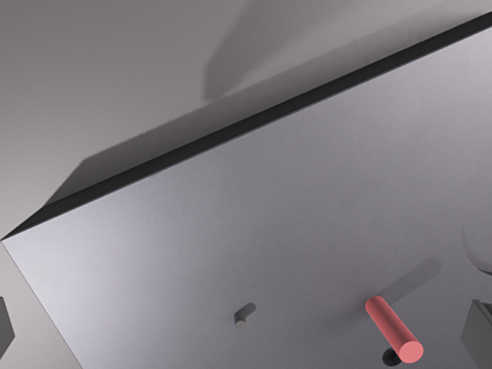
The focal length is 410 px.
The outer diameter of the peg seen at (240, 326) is 0.4 centimeters.
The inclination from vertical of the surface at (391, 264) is 90°.
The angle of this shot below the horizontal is 75°.
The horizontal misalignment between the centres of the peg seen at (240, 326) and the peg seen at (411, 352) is 5.0 centimeters.
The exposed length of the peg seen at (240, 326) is 0.6 centimeters.
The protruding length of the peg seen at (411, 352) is 2.7 centimeters.
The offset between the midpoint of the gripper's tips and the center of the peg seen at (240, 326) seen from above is 3.1 centimeters.
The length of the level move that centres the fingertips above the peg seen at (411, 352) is 6.2 centimeters.
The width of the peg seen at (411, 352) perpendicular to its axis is 0.8 centimeters.
